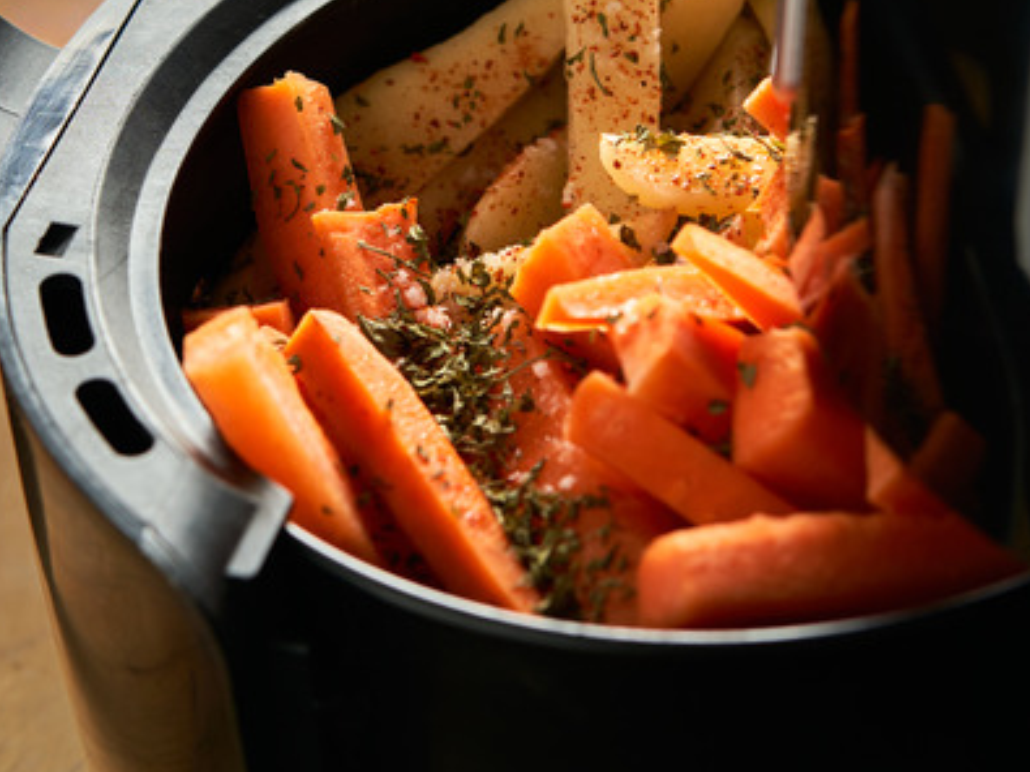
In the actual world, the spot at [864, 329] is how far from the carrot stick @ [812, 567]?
The straight-line distance between the spot at [864, 329] and the carrot stick @ [812, 567] is 3.5cm.
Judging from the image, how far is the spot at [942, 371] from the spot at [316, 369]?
The segment joining the spot at [942, 371] and the spot at [316, 369] has a length of 10.1cm.
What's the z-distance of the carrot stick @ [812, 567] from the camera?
Along the camera's viewing axis, the carrot stick @ [812, 567] is 43.6cm out.
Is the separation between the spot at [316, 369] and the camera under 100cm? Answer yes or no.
yes
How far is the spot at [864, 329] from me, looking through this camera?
From the lens, the spot at [864, 329] is about 44.0cm away.
